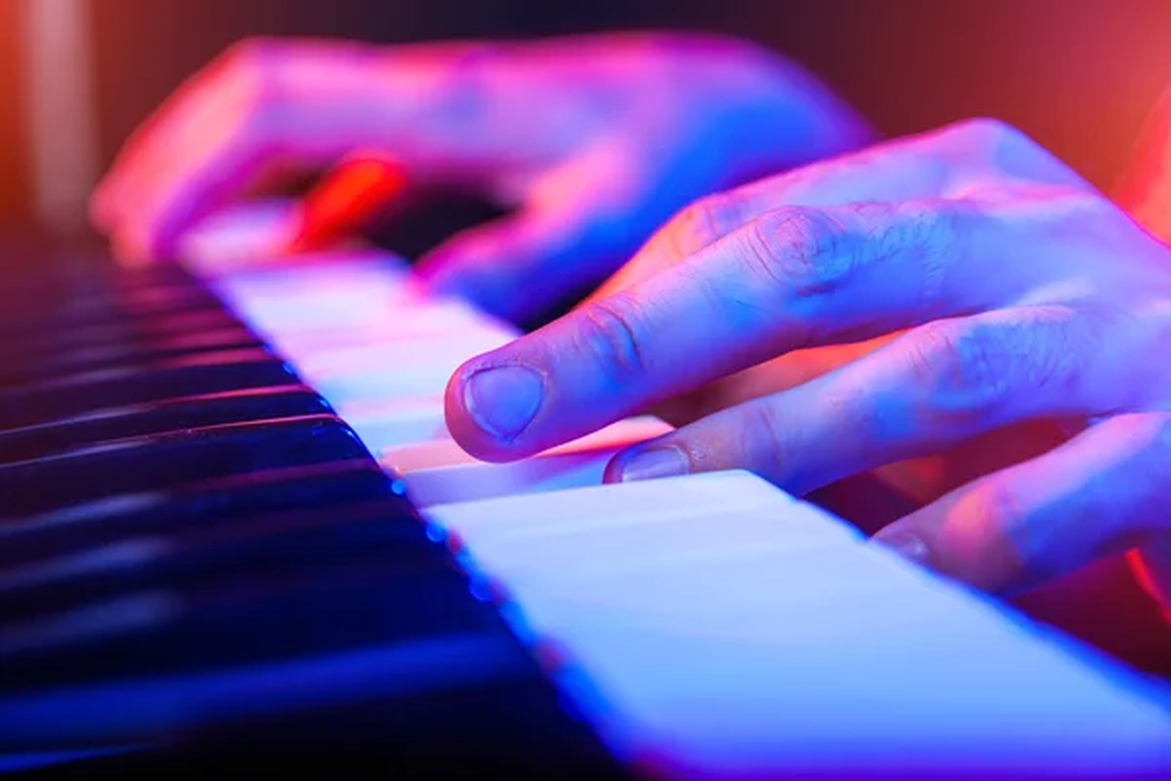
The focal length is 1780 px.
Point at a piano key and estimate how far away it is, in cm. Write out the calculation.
Location: (504, 479)
Endpoints: (387, 467), (668, 428)
Size in pixels = sqrt((668 - 387)^2 + (467 - 428)^2) = 284 px
True size: about 4.2 cm
Depth = focal length * true size / size in pixels = 1780 * 4.2 / 284 = 26.3 cm
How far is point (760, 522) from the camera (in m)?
0.23
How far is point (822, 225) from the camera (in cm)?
28.0
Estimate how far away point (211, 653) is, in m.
0.20
